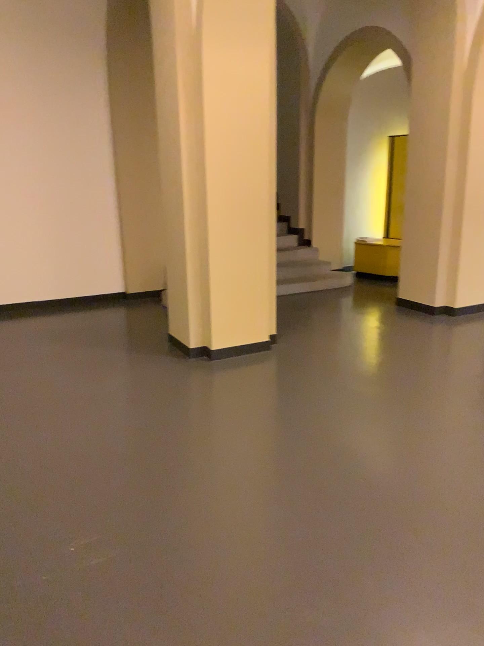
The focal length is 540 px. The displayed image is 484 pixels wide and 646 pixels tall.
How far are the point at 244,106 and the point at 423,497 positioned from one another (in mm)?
2909

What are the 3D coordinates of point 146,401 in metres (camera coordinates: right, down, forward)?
(-0.62, 0.56, 3.53)

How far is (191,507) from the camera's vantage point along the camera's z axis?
7.84ft

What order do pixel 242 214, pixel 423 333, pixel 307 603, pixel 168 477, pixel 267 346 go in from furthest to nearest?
1. pixel 423 333
2. pixel 267 346
3. pixel 242 214
4. pixel 168 477
5. pixel 307 603

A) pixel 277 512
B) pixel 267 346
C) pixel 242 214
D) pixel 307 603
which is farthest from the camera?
pixel 267 346

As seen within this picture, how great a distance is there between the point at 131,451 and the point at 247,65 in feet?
9.16

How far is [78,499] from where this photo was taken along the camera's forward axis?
2441 millimetres

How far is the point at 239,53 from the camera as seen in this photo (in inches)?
150

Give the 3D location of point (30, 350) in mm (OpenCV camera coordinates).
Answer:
(-1810, 299, 4609)

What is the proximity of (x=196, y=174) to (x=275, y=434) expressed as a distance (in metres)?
2.03

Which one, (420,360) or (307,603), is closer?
(307,603)

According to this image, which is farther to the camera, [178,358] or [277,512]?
[178,358]

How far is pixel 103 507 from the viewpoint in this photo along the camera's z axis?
7.83 ft

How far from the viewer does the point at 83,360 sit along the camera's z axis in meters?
4.32

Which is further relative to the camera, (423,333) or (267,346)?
(423,333)

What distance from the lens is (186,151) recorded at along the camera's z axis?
13.2ft

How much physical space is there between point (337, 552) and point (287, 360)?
2.25 m

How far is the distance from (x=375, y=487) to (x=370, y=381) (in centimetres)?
137

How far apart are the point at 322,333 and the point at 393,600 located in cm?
324

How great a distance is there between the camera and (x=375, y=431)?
308 centimetres

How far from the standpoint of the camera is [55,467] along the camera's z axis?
107 inches

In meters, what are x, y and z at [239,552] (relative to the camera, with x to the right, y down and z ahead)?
(-0.01, 0.93, 2.10)

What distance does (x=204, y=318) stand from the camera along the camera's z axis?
4227mm
